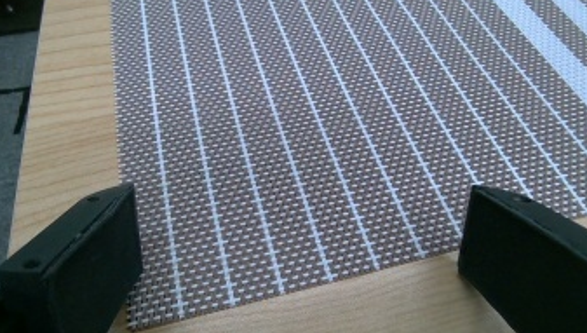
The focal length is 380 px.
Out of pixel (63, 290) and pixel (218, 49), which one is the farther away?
pixel (218, 49)
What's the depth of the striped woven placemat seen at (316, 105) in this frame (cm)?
12.8 centimeters
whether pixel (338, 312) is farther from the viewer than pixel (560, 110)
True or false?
false
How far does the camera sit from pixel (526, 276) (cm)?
7.2 centimeters
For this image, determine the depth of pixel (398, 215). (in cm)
10.8 centimeters
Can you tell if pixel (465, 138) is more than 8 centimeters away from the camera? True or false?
true
